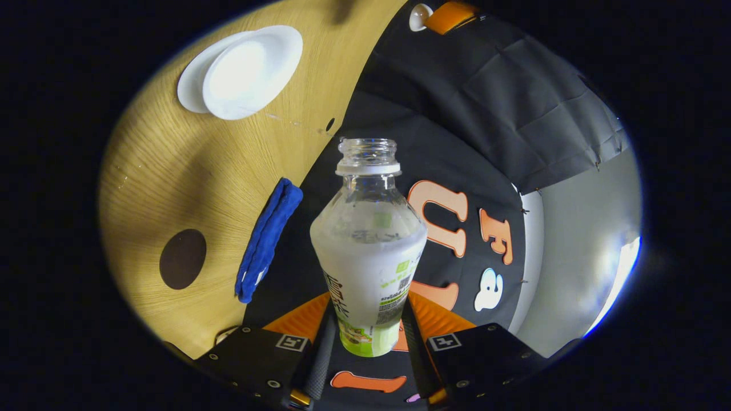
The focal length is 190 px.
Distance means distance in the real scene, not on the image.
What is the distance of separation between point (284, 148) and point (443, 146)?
0.889m

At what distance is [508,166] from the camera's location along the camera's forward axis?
105.9 cm

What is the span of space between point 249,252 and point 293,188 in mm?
244

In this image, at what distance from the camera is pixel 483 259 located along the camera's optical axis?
848 mm

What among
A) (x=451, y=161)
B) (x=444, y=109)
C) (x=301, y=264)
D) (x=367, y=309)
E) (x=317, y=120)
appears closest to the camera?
(x=367, y=309)

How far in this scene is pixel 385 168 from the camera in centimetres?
8.0

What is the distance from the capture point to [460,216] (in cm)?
86.7

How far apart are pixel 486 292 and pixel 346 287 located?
110.5 centimetres

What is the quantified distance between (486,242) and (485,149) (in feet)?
2.243

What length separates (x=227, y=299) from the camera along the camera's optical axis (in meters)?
0.325

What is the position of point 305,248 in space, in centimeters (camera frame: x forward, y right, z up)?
(59.7, -21.4, -14.8)

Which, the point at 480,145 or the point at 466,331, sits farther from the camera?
the point at 480,145

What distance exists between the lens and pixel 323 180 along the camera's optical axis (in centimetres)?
70.5

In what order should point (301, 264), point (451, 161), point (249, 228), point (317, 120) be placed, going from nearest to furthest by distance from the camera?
1. point (249, 228)
2. point (317, 120)
3. point (301, 264)
4. point (451, 161)

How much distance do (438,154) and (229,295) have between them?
3.762ft

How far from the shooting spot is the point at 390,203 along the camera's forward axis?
0.083 metres

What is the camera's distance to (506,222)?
1093 millimetres

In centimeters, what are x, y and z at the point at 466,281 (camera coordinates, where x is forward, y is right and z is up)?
(74.0, 48.3, -39.2)

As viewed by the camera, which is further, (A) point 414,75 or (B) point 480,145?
(B) point 480,145

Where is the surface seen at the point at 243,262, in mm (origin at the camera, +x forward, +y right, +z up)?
(380, -320, -151)

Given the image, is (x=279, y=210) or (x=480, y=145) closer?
(x=279, y=210)

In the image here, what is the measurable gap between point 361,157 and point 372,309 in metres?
0.090

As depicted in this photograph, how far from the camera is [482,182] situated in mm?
1041
